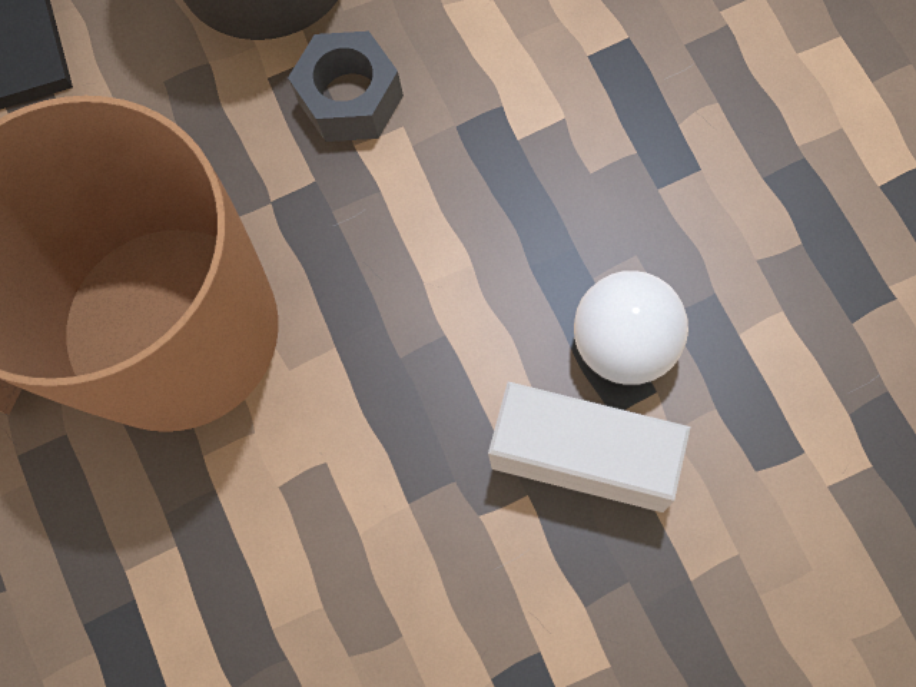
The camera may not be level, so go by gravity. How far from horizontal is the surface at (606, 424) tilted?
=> 0 deg
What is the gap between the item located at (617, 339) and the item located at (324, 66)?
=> 114 millimetres
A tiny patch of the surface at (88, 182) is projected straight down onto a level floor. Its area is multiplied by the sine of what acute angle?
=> 4 deg
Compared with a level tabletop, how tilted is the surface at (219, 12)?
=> 85 deg
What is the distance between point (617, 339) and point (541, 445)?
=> 47 millimetres
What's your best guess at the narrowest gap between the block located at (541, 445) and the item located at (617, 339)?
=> 13 millimetres
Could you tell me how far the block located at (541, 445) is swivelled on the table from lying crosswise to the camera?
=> 16 deg
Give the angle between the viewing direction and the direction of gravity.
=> 17 deg
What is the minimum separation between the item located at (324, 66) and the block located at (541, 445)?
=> 126 millimetres
